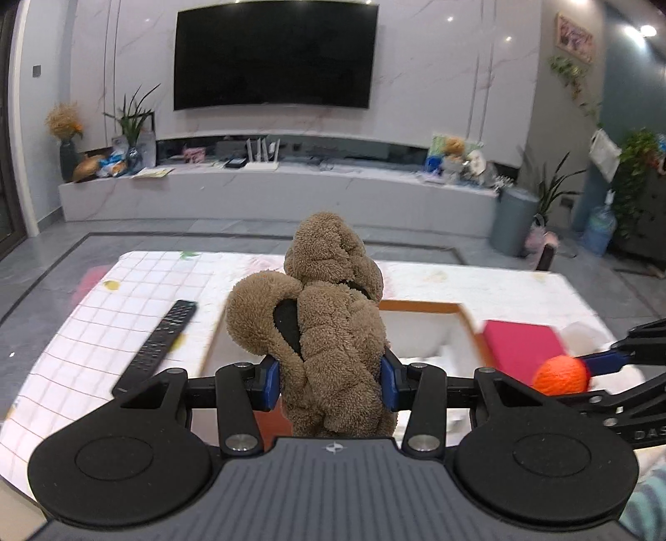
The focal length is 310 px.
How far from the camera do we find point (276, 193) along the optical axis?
1717mm

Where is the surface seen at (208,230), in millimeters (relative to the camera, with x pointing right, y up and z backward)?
(-703, 288, -1659)

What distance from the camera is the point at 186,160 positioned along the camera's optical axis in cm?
180.7

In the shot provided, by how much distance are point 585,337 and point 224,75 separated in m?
1.973

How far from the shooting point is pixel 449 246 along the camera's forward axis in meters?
1.692

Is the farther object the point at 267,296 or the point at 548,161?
the point at 548,161

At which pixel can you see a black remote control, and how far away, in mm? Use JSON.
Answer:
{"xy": [160, 341], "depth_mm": 390}

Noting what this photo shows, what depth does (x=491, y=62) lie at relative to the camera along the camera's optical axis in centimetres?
140.1

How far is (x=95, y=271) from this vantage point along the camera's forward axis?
4.134 ft

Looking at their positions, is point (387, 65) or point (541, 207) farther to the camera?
point (541, 207)

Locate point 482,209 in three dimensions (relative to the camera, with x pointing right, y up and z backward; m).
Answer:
(0.937, 0.442, -1.725)

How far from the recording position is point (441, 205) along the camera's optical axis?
1727mm

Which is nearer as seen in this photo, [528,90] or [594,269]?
[528,90]

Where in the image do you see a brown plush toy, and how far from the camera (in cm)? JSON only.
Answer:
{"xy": [329, 316], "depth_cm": 13.6}

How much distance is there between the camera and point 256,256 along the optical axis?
2.102 feet

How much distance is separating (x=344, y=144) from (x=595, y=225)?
6.956 ft

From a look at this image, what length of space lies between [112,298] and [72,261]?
54.46 inches

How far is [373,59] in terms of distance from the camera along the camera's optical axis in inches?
55.14

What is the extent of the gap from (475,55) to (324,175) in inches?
49.84
